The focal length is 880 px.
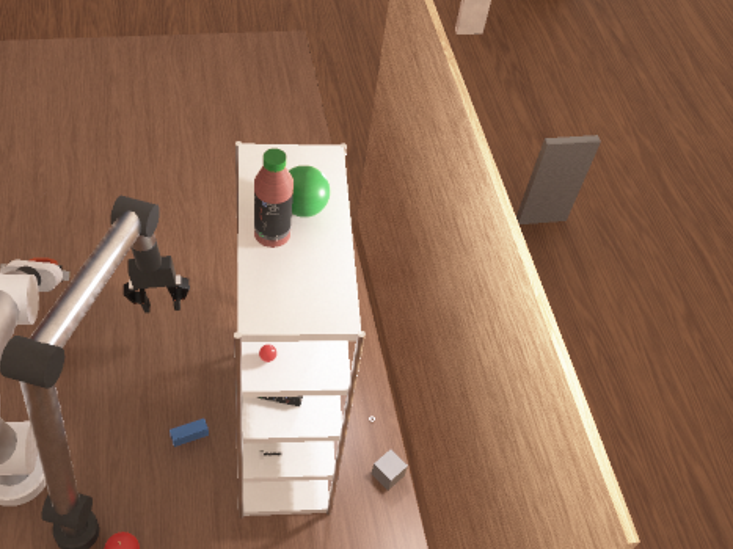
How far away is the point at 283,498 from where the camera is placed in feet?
5.304

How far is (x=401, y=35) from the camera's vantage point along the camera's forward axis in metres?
2.383

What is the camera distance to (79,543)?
150.8cm

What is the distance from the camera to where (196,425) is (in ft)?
5.494

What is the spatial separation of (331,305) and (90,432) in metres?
0.739

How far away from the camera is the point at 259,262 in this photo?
3.966 feet

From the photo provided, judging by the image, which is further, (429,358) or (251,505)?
(429,358)

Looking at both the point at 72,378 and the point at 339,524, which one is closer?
the point at 339,524

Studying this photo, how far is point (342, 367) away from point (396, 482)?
0.470 meters

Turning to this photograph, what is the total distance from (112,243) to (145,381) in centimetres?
46.6

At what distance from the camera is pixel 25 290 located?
1.528m

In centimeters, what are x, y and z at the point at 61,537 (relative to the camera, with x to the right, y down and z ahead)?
(-52.6, 45.4, 151.2)

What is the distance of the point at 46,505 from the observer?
1.439 m

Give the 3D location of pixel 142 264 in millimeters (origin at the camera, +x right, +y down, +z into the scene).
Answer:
(-396, -18, 1550)

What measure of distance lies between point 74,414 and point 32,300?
0.854ft

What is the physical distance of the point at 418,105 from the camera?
2.276m

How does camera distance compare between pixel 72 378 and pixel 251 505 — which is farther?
pixel 72 378

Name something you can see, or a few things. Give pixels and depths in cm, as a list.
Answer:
- bottle [273,199]: 115.0 cm
- block [189,432]: 166.5 cm
